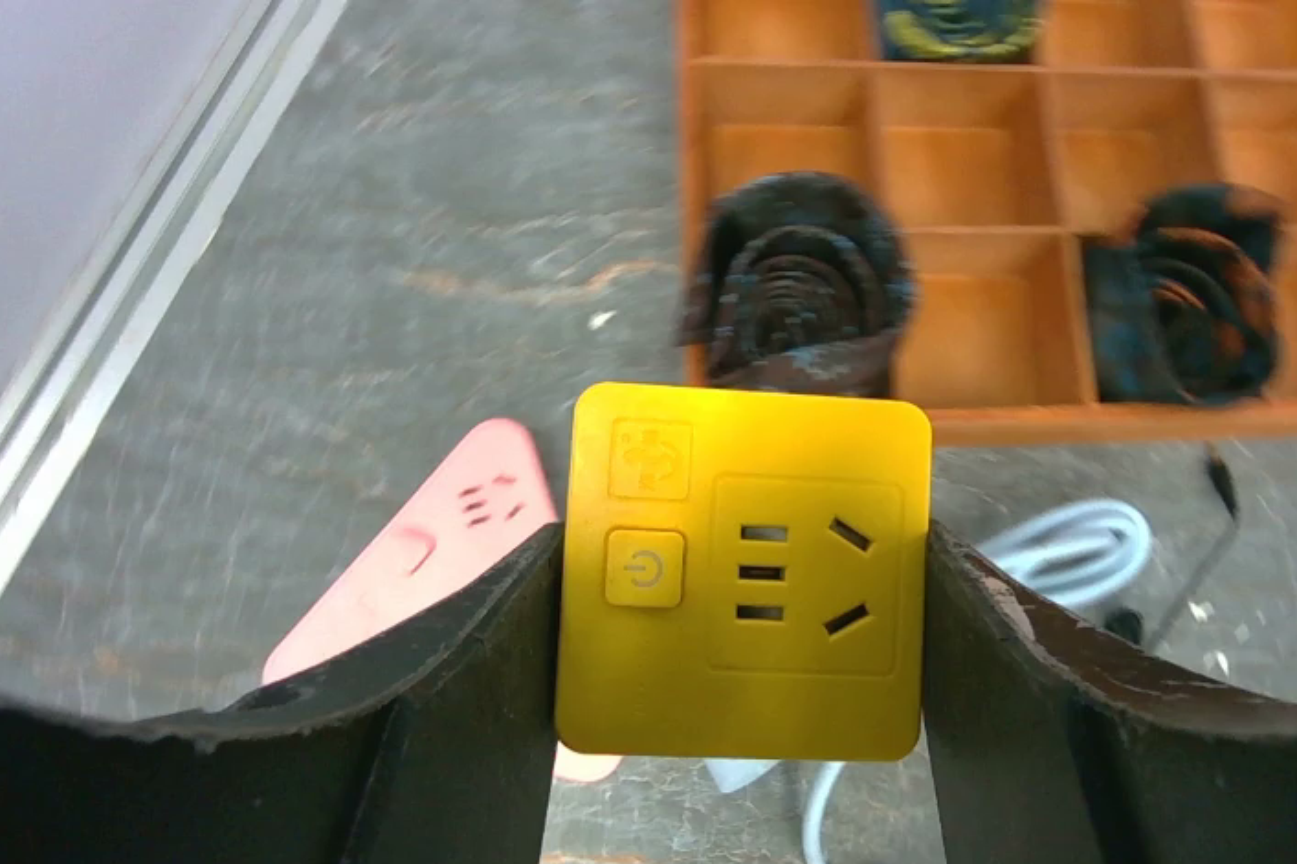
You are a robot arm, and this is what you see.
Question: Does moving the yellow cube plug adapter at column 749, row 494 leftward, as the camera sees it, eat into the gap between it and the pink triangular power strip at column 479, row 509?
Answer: yes

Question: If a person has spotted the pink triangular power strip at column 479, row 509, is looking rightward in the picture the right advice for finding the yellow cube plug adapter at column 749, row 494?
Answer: yes

